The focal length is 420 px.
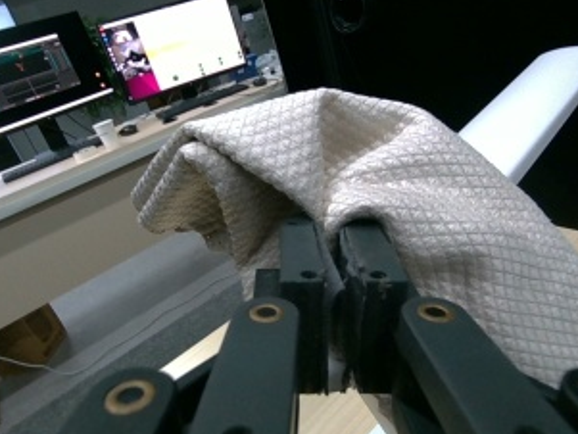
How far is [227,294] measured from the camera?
1849mm

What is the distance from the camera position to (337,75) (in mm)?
1573

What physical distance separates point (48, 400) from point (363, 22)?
5.814ft

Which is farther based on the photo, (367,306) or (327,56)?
(327,56)

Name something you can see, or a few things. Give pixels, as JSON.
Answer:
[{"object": "cloth", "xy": [421, 196]}]

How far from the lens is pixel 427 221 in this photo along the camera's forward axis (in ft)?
0.310

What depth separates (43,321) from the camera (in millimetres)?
1802

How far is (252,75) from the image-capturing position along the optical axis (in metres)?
2.167

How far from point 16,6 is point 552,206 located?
4.578 meters

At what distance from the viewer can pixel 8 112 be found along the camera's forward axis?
5.465 feet

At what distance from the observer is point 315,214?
0.333ft

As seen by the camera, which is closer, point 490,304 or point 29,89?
point 490,304

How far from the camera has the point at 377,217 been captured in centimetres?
9.6

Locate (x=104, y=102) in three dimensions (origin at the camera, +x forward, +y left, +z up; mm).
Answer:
(1902, 841, 521)

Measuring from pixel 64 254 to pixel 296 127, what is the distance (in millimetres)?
1658

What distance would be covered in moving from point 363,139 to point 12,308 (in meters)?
1.729

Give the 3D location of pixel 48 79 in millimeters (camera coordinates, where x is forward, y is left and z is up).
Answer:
(1723, 994, 569)

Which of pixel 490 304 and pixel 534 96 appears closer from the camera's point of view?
pixel 490 304
